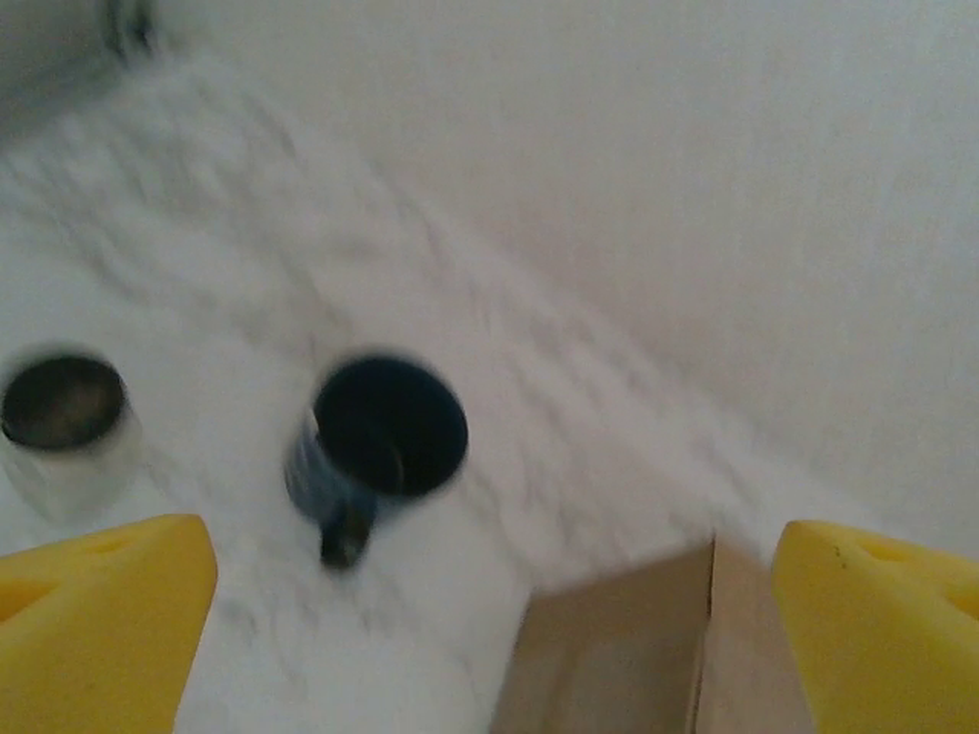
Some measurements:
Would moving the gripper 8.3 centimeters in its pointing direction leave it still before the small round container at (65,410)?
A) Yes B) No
A

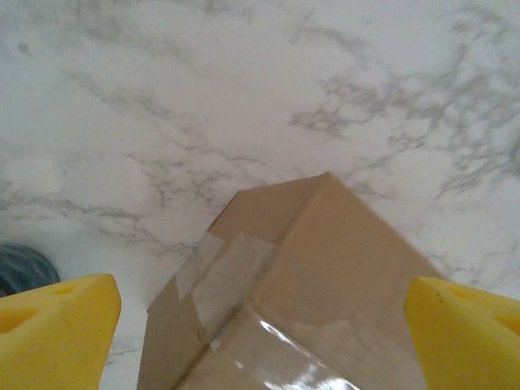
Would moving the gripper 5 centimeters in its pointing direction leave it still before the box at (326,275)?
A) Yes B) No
B

